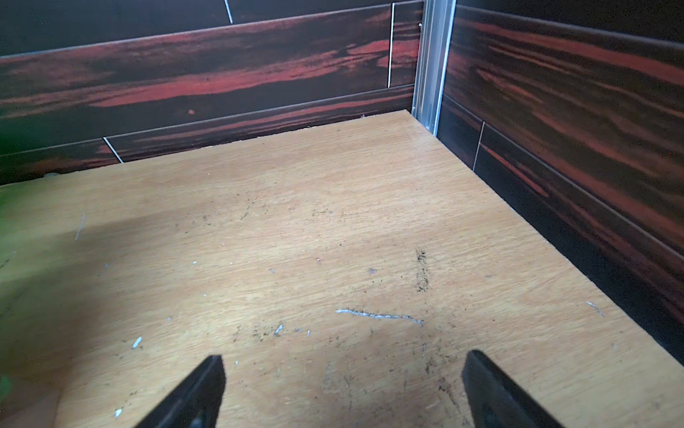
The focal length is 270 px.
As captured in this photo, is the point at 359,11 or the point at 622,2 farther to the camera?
the point at 359,11

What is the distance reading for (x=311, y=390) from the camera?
6.90 inches

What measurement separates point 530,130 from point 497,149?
0.051m

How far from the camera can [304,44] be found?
0.388 m

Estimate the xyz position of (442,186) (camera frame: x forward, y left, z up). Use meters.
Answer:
(0.315, -0.116, 0.029)

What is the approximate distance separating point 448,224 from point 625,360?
0.144m

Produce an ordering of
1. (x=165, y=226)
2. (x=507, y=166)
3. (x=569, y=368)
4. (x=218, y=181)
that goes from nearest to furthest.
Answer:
1. (x=569, y=368)
2. (x=165, y=226)
3. (x=507, y=166)
4. (x=218, y=181)

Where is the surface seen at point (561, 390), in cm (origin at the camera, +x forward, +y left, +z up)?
(16.4, -13.0, -9.8)

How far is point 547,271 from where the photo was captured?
22.4 cm

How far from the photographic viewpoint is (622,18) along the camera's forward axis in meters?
0.194

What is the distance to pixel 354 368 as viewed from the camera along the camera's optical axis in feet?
0.600

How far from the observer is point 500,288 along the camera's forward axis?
0.216 m

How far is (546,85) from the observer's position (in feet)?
0.851

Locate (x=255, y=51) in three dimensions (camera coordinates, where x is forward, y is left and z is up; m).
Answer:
(0.379, 0.122, 0.212)

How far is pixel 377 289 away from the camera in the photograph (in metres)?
0.225

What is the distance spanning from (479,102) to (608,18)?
6.20 inches

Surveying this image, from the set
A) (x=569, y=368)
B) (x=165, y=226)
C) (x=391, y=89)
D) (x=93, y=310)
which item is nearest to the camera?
(x=569, y=368)

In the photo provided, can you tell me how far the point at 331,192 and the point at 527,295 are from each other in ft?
0.679

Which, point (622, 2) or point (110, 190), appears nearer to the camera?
point (622, 2)

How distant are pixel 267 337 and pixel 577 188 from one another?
0.949 feet

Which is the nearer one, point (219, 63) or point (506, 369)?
point (506, 369)

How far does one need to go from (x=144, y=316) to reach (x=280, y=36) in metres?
0.353

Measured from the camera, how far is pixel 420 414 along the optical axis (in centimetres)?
16.2
